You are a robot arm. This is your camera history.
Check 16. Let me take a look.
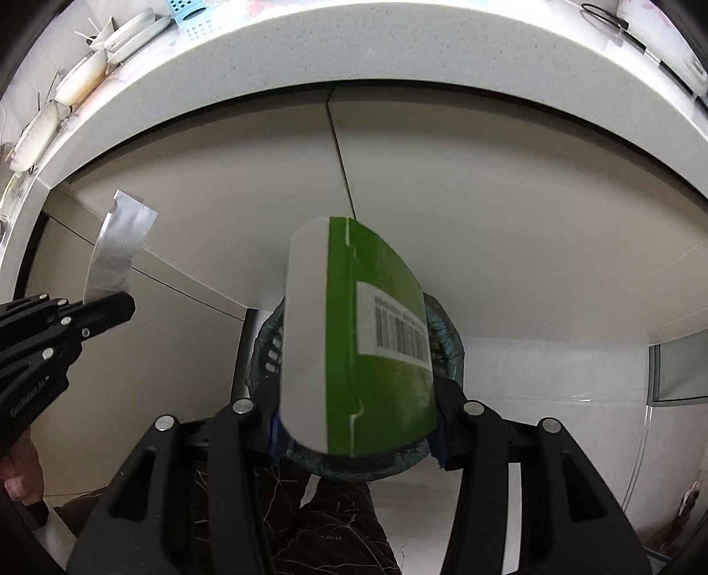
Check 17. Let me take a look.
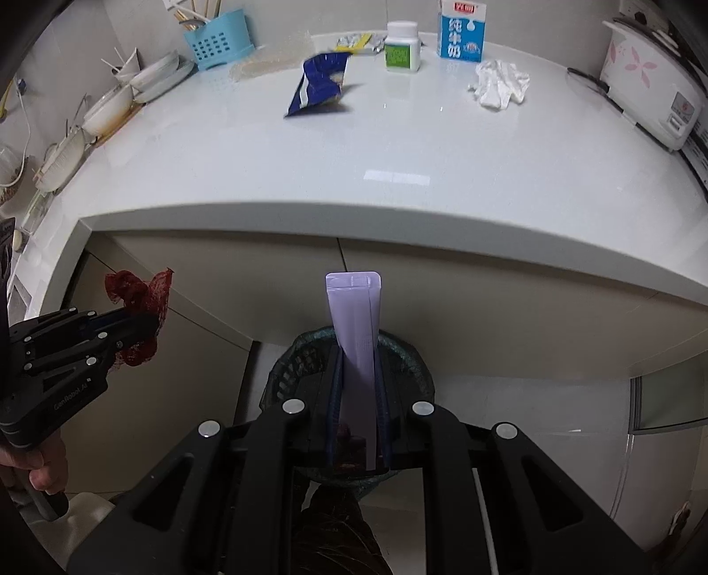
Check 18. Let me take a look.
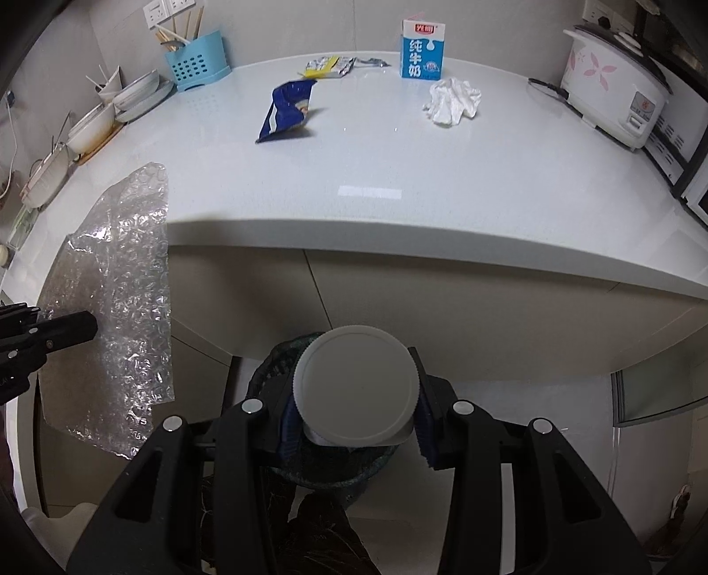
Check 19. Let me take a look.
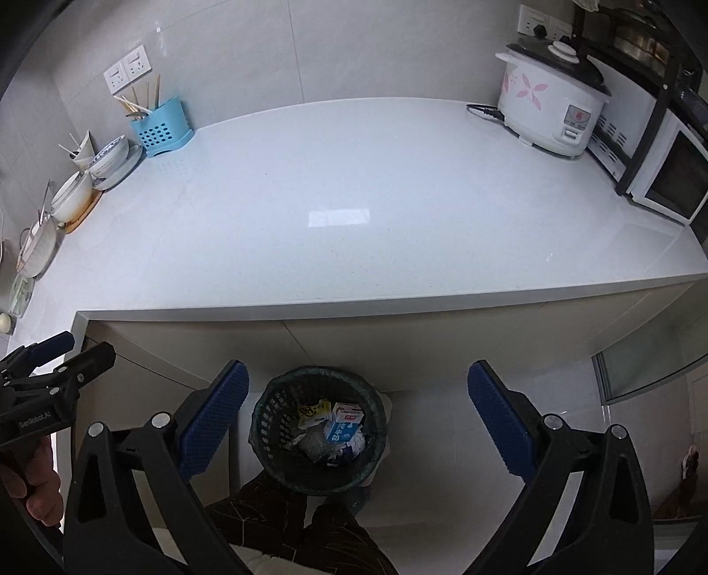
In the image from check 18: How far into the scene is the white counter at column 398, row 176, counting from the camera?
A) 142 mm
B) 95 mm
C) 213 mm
C) 213 mm
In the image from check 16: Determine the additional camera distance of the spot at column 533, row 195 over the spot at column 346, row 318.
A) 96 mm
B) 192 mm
A) 96 mm
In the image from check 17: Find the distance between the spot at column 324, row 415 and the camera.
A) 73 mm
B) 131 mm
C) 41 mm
A) 73 mm
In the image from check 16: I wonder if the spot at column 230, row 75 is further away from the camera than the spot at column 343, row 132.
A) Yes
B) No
B) No
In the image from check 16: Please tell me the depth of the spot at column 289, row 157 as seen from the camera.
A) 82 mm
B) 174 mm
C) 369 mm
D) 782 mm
B) 174 mm
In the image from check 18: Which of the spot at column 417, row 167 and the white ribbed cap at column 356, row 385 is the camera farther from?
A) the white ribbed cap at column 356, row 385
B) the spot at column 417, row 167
B) the spot at column 417, row 167
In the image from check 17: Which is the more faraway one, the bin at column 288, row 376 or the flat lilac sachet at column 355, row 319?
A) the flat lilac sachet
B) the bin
B) the bin
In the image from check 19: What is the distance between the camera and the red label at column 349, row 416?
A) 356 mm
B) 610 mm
B) 610 mm
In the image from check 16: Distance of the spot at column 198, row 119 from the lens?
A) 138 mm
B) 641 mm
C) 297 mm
A) 138 mm
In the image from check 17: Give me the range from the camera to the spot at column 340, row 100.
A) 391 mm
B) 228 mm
B) 228 mm
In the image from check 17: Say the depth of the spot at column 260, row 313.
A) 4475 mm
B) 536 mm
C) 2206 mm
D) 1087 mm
B) 536 mm
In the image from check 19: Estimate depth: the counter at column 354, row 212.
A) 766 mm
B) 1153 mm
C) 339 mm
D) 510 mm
C) 339 mm
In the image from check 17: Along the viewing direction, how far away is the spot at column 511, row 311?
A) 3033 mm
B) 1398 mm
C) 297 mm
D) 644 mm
C) 297 mm
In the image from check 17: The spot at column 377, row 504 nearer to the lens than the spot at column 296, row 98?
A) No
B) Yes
A) No
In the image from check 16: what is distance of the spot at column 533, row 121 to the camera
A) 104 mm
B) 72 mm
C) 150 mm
A) 104 mm
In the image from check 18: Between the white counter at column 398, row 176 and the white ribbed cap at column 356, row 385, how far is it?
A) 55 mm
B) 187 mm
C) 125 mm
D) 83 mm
B) 187 mm
